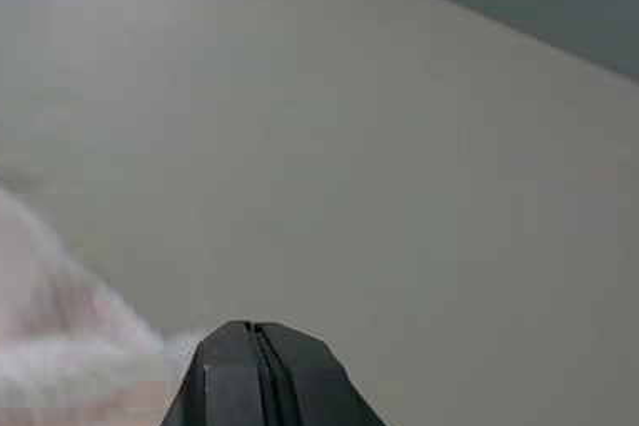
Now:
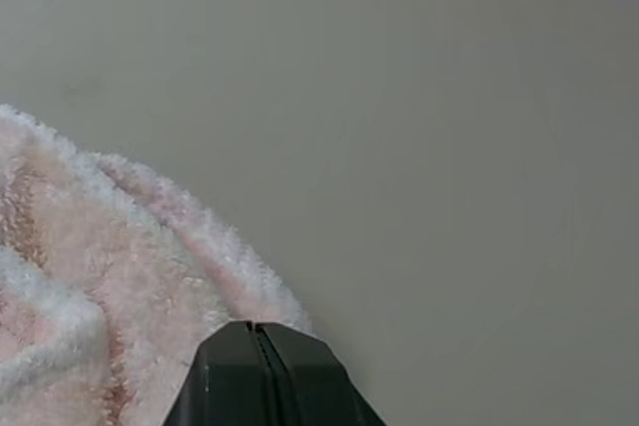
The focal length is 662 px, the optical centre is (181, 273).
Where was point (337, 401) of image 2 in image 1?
on the gripper
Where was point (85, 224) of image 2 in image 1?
out of view
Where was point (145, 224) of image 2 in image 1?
out of view
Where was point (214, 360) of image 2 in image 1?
on the gripper
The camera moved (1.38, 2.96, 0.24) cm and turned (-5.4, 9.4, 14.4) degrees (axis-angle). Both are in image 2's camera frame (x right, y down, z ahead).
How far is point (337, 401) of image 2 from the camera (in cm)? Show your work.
In image 1: it moves with the camera, so can't triangulate
Depth by eye ≈ 7.2 cm
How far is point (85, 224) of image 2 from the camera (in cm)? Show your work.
In image 1: out of view, so can't triangulate
Depth by eye ≈ 12.1 cm
